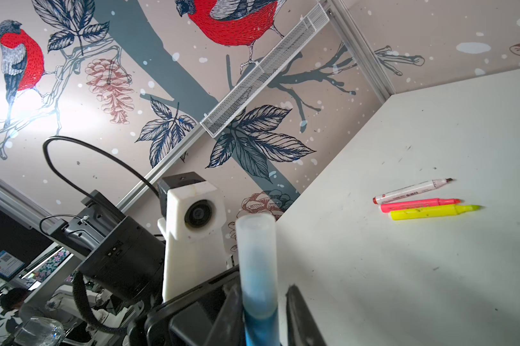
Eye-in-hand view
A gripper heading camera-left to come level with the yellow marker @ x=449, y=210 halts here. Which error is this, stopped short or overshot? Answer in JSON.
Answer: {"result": "overshot"}
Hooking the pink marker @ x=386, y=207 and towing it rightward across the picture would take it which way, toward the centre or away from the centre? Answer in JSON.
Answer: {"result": "away from the centre"}
